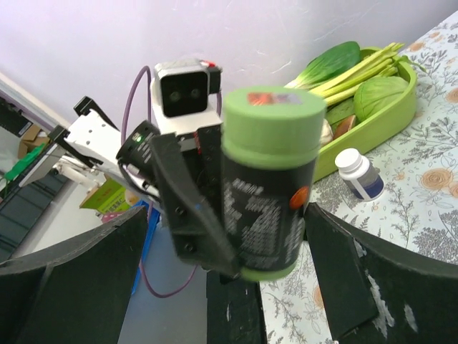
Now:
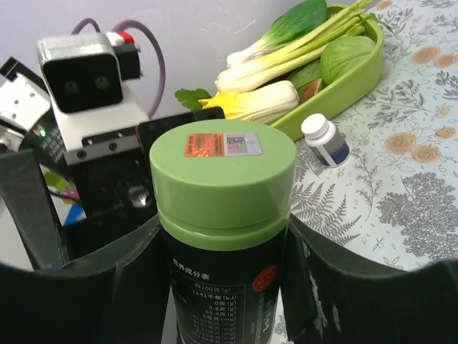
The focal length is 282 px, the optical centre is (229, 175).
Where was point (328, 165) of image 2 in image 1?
[362, 199]
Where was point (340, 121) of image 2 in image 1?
[374, 156]
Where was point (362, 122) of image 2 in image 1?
[397, 157]
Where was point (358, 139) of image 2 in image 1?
[393, 174]
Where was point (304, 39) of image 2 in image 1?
[338, 79]
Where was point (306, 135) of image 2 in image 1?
[340, 169]
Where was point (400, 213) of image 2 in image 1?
[438, 249]
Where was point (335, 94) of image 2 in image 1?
[368, 131]
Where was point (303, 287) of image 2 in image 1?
on the gripper
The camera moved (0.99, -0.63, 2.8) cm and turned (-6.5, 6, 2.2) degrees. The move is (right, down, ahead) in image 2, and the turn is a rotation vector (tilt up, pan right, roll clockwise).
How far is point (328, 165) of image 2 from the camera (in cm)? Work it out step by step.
In image 1: (362, 199)
Lens distortion: small
Without the rotation = (362, 199) rotated by (6.5, -6, -2.2) degrees = (327, 162)
Parallax in y = 162 - 165 = -3 px, too small to triangulate
Depth ≈ 46.4 cm
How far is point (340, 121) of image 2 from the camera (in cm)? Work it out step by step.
In image 1: (374, 156)
Lens distortion: small
Without the rotation = (374, 156) rotated by (6.5, -6, -2.2) degrees = (339, 120)
Parallax in x = 339 - 340 = -1 px, too small to triangulate
Depth ≈ 50.7 cm
